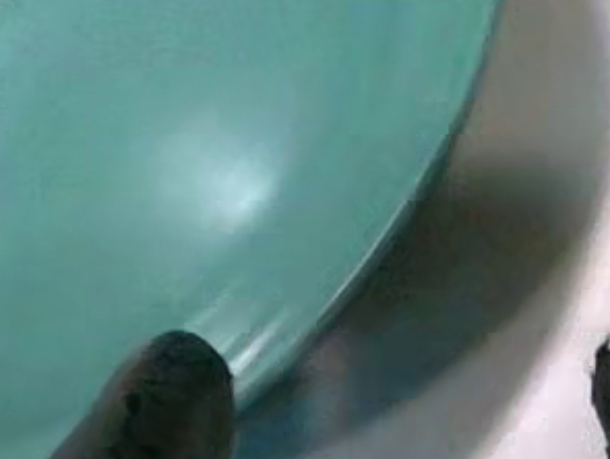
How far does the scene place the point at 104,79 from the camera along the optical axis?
0.727ft

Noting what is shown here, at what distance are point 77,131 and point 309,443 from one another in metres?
0.108

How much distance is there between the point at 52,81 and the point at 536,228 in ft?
0.462

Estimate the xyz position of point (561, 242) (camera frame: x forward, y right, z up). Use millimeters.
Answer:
(151, 47, -2)

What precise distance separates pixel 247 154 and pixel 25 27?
10.1cm

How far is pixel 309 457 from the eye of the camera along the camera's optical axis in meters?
0.152

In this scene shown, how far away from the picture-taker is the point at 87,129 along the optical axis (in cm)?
21.6

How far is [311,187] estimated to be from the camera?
0.164 m

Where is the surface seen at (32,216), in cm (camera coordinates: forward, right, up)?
(21.2, -6.7, 0.3)

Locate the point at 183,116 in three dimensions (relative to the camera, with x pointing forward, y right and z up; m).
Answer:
(0.201, -0.028, 0.026)

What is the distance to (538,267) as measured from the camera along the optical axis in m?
0.150

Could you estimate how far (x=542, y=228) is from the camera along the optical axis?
0.154 metres

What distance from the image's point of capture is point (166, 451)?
0.253 feet

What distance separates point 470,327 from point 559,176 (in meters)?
0.034

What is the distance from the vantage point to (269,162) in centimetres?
18.0

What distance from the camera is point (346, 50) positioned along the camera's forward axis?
179 mm
